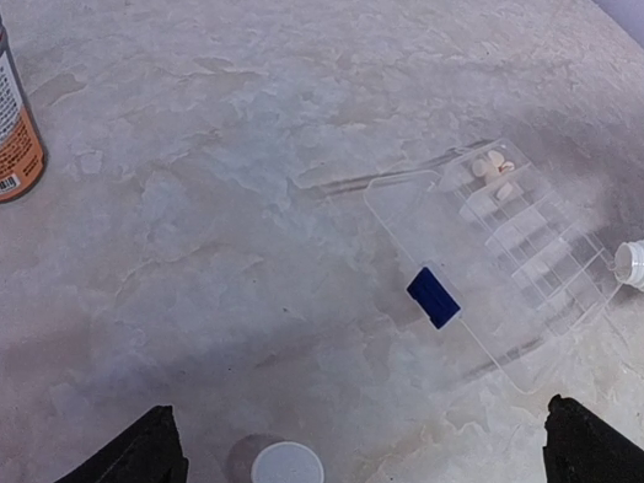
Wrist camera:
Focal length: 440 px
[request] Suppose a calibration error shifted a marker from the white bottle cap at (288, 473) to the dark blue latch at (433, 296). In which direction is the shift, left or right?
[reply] Right.
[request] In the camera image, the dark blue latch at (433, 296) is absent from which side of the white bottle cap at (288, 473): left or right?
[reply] Left.
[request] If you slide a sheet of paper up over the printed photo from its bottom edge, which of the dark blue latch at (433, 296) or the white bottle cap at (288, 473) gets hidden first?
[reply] The white bottle cap.
